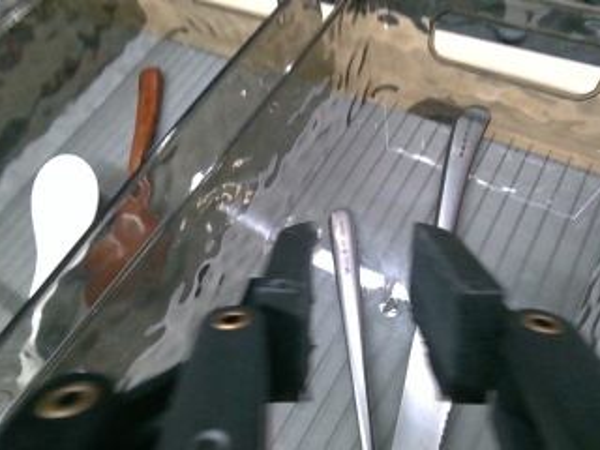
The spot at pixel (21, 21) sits 261 millimeters from the camera.
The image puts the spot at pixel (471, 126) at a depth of 227 millimeters.
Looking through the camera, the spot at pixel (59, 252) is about 239 millimeters away.
